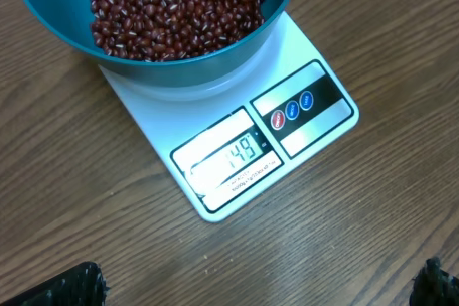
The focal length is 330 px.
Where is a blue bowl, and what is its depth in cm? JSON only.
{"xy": [57, 2], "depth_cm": 20.4}
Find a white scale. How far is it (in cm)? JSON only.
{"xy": [237, 128], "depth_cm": 24.9}
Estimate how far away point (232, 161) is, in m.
0.246
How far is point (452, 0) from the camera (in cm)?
31.5
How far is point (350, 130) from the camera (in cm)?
27.7
